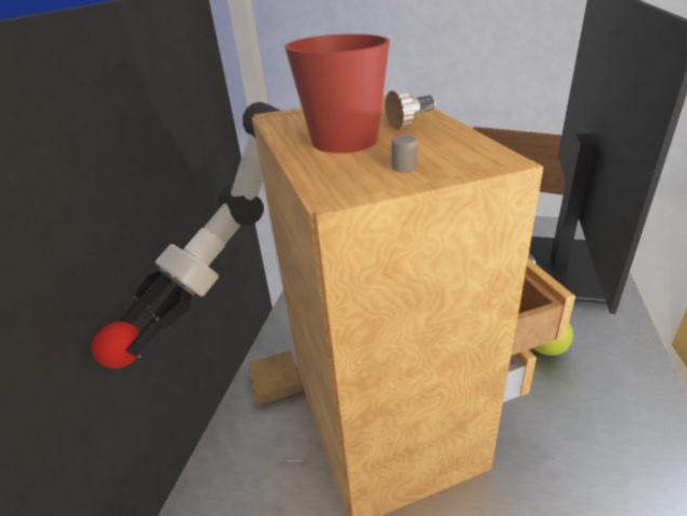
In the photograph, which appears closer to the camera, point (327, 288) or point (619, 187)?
point (327, 288)

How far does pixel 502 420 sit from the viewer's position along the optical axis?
2.195ft

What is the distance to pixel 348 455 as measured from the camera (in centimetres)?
48.9

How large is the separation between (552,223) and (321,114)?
2.899 ft

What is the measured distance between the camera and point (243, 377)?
30.83 inches

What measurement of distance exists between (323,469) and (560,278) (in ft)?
1.947

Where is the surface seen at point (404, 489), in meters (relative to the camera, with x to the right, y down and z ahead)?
(0.074, 0.279, 0.562)

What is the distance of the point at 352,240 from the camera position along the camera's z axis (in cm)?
35.2

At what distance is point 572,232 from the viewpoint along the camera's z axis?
882mm

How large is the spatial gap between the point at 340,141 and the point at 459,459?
40.9cm

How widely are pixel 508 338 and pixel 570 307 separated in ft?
0.341

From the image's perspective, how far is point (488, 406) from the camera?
531mm

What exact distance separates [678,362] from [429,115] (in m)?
1.933

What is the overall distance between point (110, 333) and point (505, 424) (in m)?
0.592

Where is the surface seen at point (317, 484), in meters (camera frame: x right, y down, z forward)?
(-0.034, 0.296, 0.617)

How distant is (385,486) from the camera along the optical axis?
1.785 ft

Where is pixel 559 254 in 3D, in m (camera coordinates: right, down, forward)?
(0.433, -0.008, 0.914)

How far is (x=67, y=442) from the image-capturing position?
764 mm

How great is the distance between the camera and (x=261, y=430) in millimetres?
694
